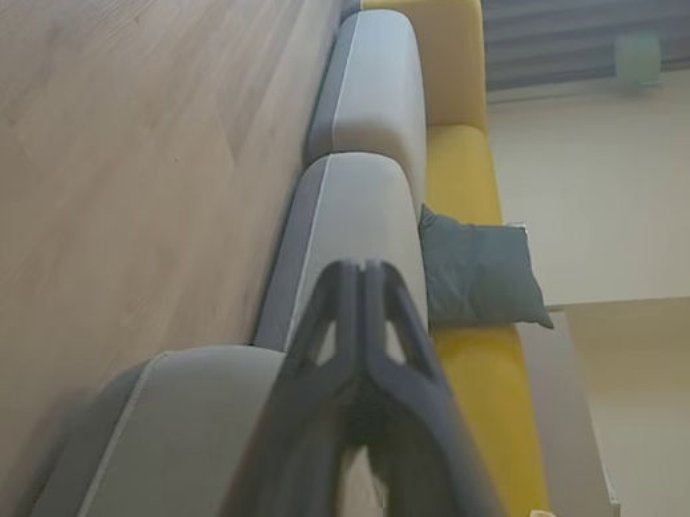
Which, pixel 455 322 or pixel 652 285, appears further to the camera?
pixel 652 285

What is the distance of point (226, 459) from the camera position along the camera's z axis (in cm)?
67.9

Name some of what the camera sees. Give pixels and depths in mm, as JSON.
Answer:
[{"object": "teal cushion", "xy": [480, 271], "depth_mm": 2075}]

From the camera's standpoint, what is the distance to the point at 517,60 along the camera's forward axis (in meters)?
3.646

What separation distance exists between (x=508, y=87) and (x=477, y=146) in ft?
3.669

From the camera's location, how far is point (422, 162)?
2217 mm

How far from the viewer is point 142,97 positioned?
1058 millimetres

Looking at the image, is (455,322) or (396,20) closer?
(455,322)

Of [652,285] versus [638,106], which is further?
[638,106]

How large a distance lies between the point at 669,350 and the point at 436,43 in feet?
5.384

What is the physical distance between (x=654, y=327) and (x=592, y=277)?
1.056 feet

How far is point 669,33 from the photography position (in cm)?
349.3

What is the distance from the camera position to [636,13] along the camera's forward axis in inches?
134.82

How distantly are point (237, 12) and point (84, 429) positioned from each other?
1.092 metres

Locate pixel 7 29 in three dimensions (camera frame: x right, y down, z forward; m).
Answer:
(-0.389, -0.264, 0.743)

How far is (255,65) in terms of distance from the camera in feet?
5.299

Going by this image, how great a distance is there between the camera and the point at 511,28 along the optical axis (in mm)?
3527

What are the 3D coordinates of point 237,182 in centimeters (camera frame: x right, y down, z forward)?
(-24.0, -17.0, 145.4)
